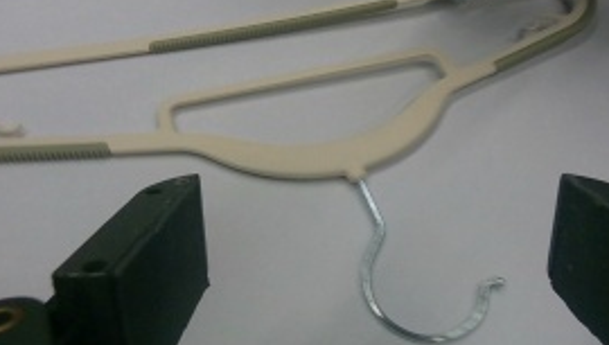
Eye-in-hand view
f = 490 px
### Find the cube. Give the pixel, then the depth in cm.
I don't see a cube.

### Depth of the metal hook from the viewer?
approx. 18.6 cm

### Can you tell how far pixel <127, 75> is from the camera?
approx. 26.2 cm

